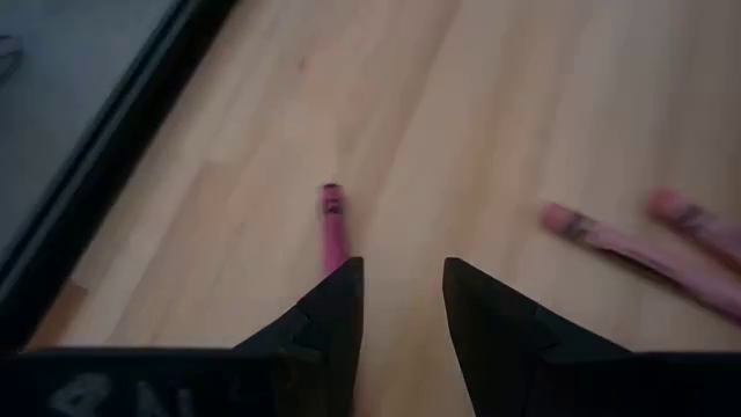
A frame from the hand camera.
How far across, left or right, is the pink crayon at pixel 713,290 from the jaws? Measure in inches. Roughly 3.6 in to the right for the pink crayon at pixel 713,290.
